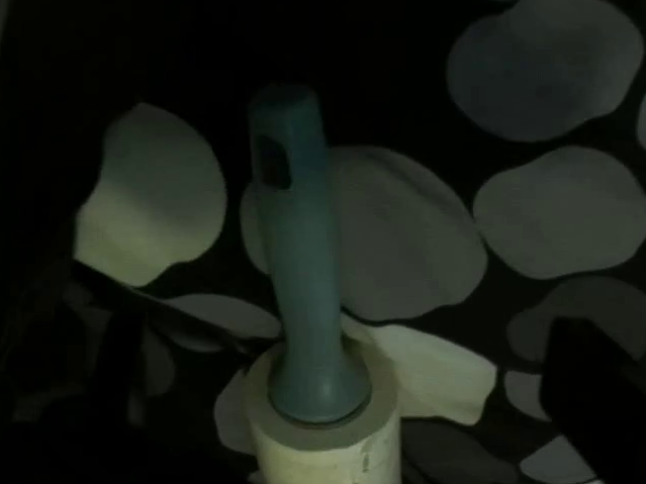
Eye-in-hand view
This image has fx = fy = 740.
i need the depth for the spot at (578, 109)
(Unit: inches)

9.6

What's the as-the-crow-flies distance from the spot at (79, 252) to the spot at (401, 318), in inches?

5.0

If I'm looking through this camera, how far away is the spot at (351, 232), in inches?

10.6

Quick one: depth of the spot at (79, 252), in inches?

10.5

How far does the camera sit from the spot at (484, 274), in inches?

10.9

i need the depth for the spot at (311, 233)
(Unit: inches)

9.5

